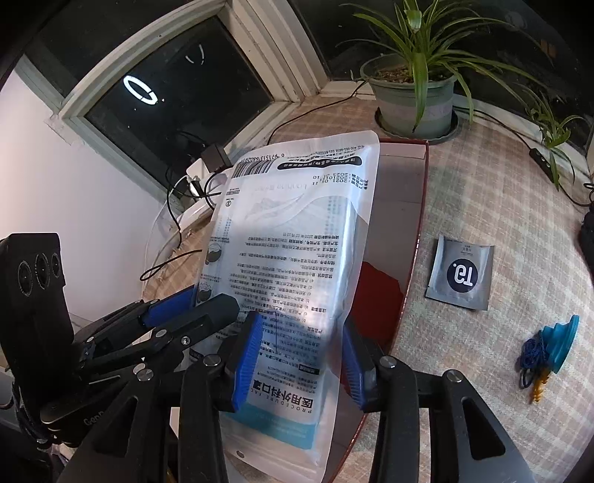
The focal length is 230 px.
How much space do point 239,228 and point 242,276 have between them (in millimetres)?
32

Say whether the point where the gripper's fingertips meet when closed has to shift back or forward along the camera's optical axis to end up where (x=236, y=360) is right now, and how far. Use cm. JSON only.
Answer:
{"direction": "back", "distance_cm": 4.7}

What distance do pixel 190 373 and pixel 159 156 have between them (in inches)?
18.49

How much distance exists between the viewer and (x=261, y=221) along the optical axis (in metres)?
0.140

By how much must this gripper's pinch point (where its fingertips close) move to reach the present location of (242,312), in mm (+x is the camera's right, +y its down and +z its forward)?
(-35, -4, 4)

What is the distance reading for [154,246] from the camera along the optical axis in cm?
40.9

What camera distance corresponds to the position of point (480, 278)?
190 millimetres

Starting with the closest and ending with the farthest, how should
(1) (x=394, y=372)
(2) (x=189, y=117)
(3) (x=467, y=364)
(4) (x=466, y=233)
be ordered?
(1) (x=394, y=372) → (3) (x=467, y=364) → (4) (x=466, y=233) → (2) (x=189, y=117)

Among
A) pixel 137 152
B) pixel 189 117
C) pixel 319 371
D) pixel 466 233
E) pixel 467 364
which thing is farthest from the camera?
pixel 189 117

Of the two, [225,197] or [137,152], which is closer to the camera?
[225,197]

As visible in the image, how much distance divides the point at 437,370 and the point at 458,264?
116 millimetres

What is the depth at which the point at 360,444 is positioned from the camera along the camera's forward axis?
0.575 feet

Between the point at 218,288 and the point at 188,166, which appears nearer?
the point at 218,288

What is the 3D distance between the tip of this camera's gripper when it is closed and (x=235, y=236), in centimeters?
6.8

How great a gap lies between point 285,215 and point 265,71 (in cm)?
52.5

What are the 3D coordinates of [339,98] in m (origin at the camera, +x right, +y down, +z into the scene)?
(0.096, -0.373, 0.431)

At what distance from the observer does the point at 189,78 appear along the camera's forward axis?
327 millimetres

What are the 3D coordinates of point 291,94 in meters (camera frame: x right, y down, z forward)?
(-0.017, -0.420, 0.478)

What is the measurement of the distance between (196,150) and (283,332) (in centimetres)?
47.1

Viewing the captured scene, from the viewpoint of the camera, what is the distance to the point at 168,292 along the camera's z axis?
0.390 meters

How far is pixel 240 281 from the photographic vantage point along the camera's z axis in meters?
0.140

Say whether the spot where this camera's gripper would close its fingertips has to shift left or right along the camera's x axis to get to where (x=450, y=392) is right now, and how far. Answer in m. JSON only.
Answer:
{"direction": "right", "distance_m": 0.052}

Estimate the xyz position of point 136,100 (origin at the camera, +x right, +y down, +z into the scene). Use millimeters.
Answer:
(-312, -305, 275)

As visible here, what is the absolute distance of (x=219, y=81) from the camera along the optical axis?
38.0 cm

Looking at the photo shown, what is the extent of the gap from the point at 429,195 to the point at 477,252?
0.103 meters

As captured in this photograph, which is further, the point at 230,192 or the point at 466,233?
the point at 466,233

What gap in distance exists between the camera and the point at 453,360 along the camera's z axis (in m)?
0.176
